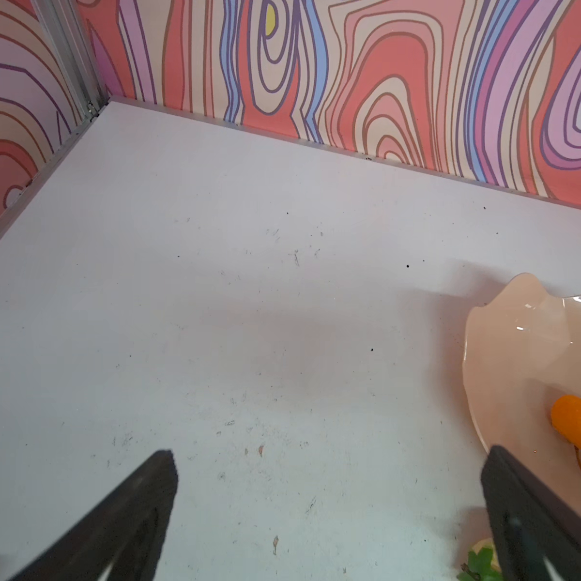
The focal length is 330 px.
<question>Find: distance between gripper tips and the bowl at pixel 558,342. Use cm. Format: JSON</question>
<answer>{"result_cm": 38.1}</answer>
